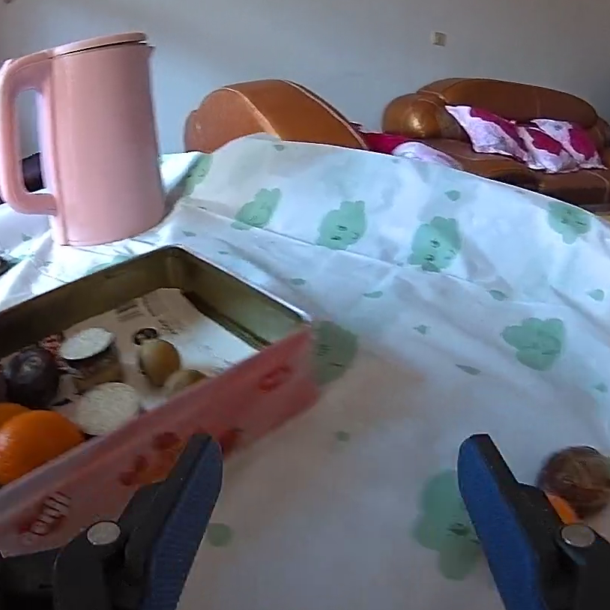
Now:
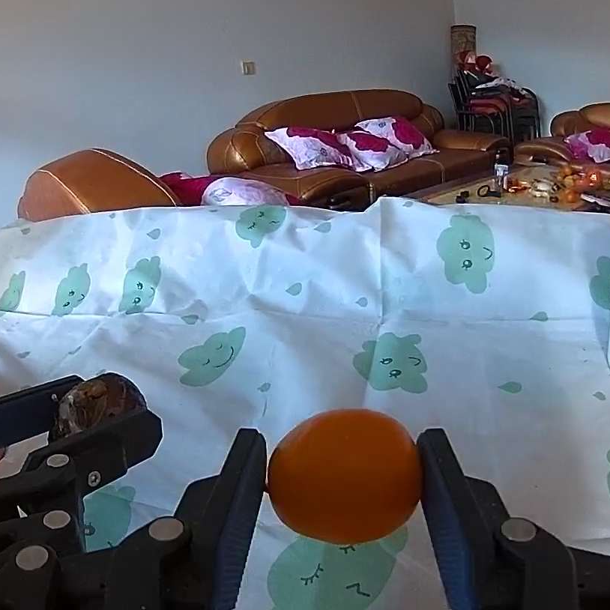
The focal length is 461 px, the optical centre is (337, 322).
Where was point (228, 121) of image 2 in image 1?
[408, 87]
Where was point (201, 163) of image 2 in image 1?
[377, 121]
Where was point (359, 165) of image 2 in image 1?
[532, 162]
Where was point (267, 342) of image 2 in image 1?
[588, 342]
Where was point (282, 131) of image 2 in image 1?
[464, 109]
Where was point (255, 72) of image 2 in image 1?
[445, 44]
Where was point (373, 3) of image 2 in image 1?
[566, 4]
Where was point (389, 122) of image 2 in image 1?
[565, 127]
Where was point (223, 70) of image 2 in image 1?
[414, 34]
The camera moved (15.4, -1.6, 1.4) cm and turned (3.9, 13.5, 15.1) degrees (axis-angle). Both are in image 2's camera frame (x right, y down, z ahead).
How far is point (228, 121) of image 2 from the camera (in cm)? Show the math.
Match in image 1: (408, 87)
Lens distortion: too large to triangulate
Estimated depth ≈ 269.1 cm
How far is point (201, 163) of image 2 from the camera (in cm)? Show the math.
Match in image 1: (377, 121)
Lens distortion: too large to triangulate
Estimated depth ≈ 266.7 cm
